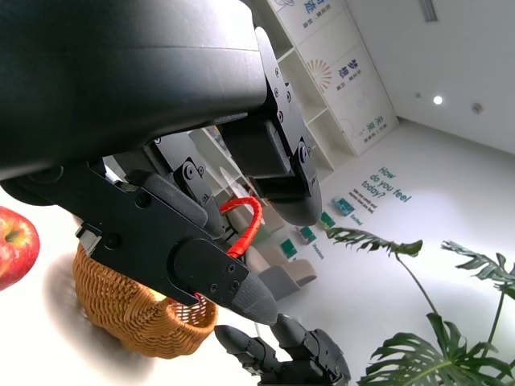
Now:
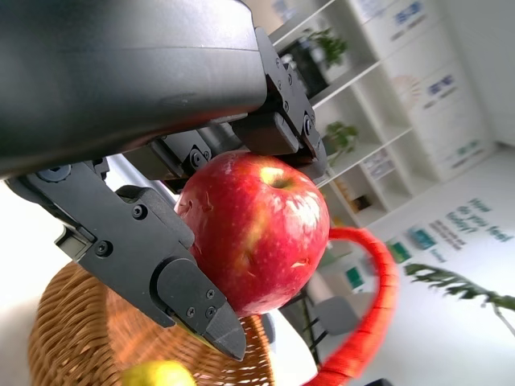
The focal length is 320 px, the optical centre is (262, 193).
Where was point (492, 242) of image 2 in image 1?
[397, 203]
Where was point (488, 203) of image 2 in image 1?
[392, 170]
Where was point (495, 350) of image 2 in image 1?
[401, 289]
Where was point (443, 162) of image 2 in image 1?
[356, 138]
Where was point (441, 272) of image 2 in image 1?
[354, 232]
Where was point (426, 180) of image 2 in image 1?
[344, 154]
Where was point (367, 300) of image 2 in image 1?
[301, 267]
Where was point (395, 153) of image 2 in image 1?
[315, 131]
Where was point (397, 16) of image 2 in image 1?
[305, 5]
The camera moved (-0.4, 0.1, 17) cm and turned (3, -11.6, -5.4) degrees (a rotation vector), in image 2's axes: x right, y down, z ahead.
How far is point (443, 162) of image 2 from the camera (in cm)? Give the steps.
Same point in image 1: (356, 138)
Lens distortion: small
Corrected for the turn = (356, 138) rotated by (-3, 11.6, 5.4) degrees = (435, 164)
Disparity in x = 435 - 443 = -8 px, too small to triangulate
Depth by eye ≈ 337.5 cm
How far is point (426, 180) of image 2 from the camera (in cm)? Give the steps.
Same point in image 1: (344, 154)
Lens distortion: small
Corrected for the turn = (344, 154) rotated by (-3, 11.6, 5.4) degrees = (420, 180)
Disparity in x = 420 - 426 = -6 px, too small to triangulate
Depth by eye ≈ 359.5 cm
